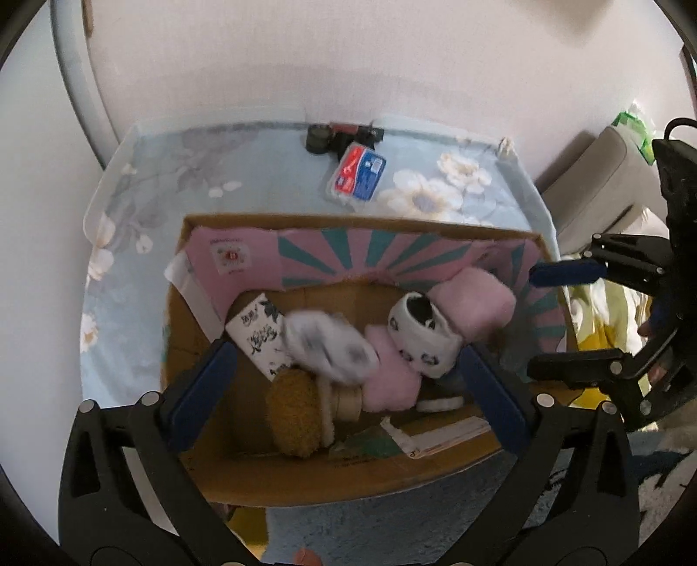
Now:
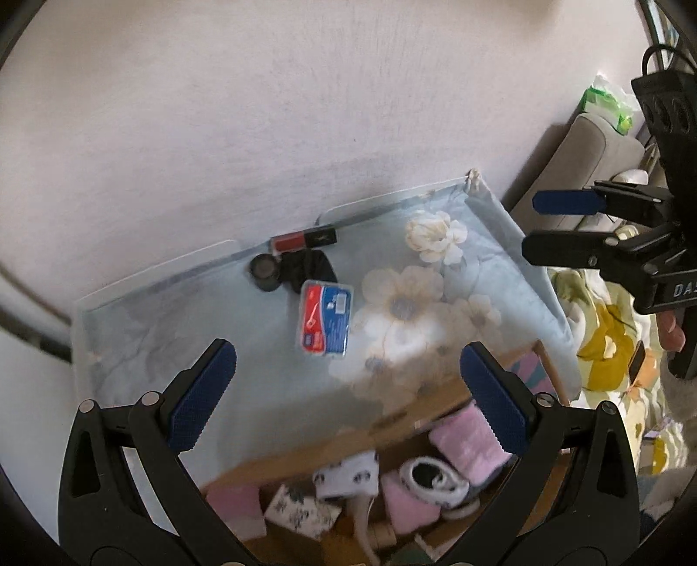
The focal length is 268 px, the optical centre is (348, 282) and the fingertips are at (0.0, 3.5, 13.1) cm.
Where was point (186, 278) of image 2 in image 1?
[248, 130]
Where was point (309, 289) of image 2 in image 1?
[353, 149]
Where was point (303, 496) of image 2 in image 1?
[278, 313]
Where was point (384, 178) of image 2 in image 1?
[432, 108]
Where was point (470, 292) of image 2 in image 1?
[483, 218]
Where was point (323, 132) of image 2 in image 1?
[398, 47]
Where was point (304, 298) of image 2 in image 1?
[347, 154]
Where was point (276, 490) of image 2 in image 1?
[254, 298]
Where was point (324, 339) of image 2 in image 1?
[354, 185]
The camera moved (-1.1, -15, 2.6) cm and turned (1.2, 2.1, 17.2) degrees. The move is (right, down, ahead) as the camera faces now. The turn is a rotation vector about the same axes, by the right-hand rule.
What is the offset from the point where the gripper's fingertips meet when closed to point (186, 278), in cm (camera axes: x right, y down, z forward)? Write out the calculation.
In image 1: (248, 130)
Lens distortion: too large to triangulate
Depth ≈ 28.0 cm
Right of the camera ≈ -19.6 cm
Down from the camera ≈ -0.5 cm
From the fingertips = (right, down, depth) - fingertips = (-19.6, -0.5, 28.0) - (0.0, 3.5, 13.1) = (-19.6, -4.0, 14.9) cm
If I closed now, would that point be between the fingertips? no
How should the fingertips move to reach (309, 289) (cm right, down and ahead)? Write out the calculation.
In image 1: (353, 149)
Lens distortion: too large to triangulate
Depth ≈ 25.9 cm
Right of the camera ≈ -3.9 cm
Down from the camera ≈ 0.6 cm
From the fingertips = (right, down, depth) - fingertips = (-3.9, 0.6, 25.9) - (0.0, 3.5, 13.1) = (-3.9, -2.9, 12.8) cm
If I closed now, would that point be between the fingertips? no
